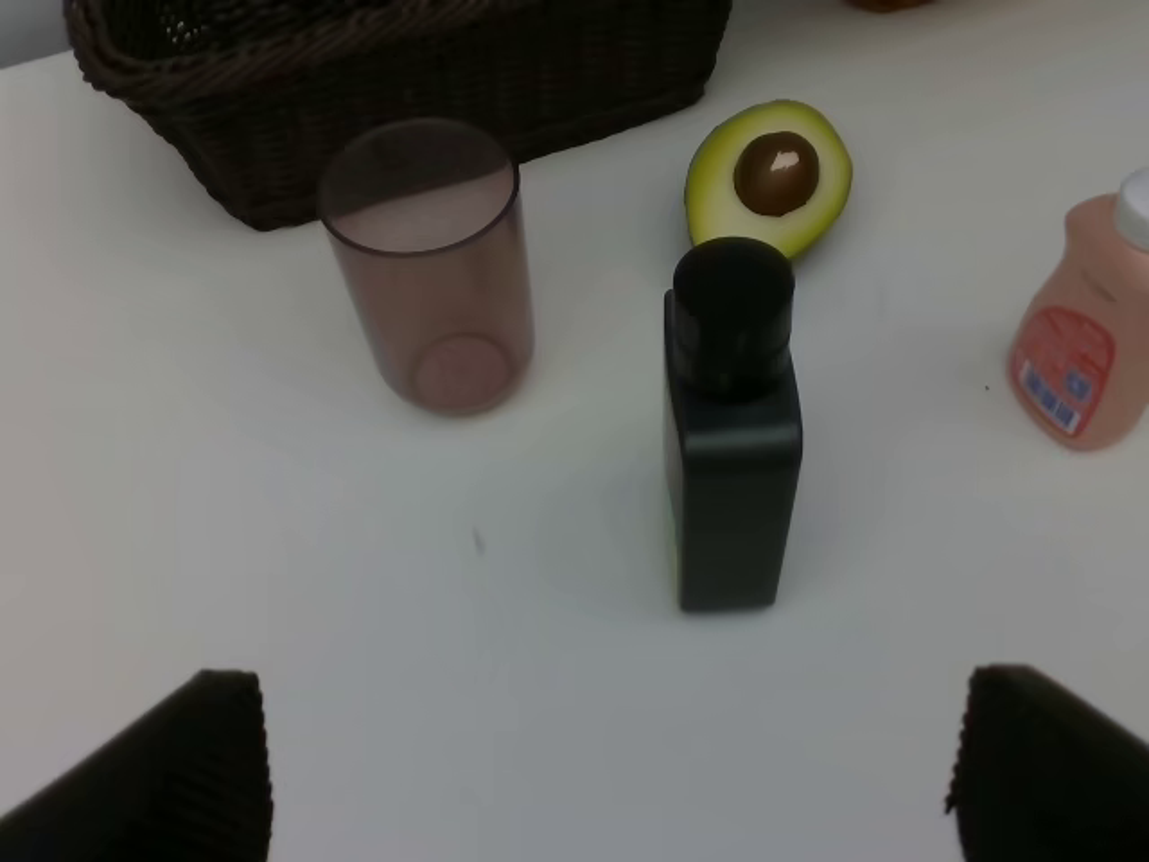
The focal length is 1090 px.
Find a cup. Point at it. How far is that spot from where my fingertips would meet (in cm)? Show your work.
Where the fingertips would meet: pixel (614, 703), depth ~ 12.4 cm
Cup: pixel (428, 268), depth ~ 34.7 cm
Ahead = object depth - fingertip depth = 34.7 - 12.4 = 22.3 cm
Right of the fingertips ~ -5.3 cm
Down from the fingertips ~ -8.4 cm
Total distance = sqrt(ahead**2 + right**2 + down**2) = sqrt(22.3**2 + (-5.3)**2 + (-8.4)**2) = 24.4 cm
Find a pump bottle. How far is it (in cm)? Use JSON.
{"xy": [731, 433], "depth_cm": 29.4}
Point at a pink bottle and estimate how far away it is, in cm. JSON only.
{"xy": [1087, 331], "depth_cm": 37.7}
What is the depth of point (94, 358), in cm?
45.5
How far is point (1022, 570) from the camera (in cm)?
39.0
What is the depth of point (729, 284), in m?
0.282
